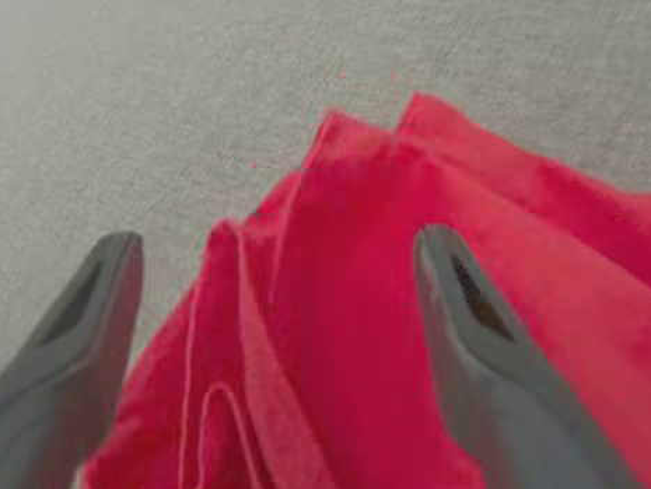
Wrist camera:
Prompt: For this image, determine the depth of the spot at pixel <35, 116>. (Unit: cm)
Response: Approx. 40.5 centimetres

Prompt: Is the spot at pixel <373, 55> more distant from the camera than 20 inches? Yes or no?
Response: No

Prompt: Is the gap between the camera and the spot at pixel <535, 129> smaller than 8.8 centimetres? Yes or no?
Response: No

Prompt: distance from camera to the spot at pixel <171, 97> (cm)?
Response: Approx. 32.4 centimetres

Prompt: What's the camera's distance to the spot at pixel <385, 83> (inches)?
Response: Approx. 9.5 inches

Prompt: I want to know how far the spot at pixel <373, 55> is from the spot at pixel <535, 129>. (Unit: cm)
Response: Approx. 8.2 centimetres

